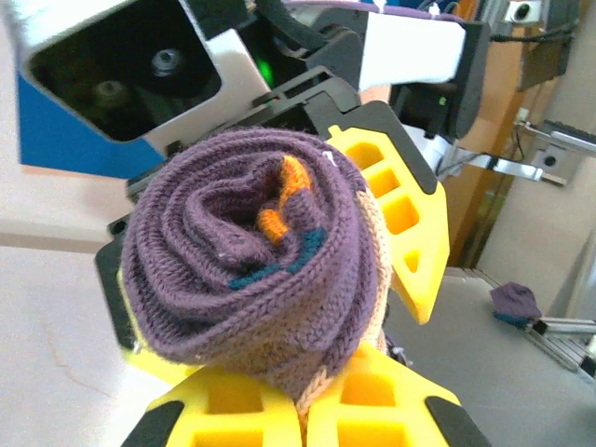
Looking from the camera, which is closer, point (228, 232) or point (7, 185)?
point (228, 232)

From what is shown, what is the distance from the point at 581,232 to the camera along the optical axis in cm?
204.5

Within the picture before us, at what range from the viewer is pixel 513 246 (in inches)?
93.98

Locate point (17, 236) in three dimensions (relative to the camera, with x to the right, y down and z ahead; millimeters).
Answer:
(-527, 25, 679)

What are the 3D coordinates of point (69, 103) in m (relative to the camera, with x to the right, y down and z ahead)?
(-0.062, -0.032, 0.098)

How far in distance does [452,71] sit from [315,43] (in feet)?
0.767

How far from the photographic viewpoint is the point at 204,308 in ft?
0.198

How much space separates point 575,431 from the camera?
501 mm

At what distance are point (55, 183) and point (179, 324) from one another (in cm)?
74.2

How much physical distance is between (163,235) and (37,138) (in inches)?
28.46

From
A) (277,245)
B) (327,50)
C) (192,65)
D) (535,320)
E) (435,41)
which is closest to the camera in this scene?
(277,245)

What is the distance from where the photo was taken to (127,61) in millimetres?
97

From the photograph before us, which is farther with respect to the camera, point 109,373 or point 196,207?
point 109,373

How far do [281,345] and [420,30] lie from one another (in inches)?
13.42

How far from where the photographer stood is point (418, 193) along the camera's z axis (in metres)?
0.111

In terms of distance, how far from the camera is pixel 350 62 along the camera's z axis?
23.2cm

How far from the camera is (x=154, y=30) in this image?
0.093m

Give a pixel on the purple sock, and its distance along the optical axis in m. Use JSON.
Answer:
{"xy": [247, 270], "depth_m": 0.066}
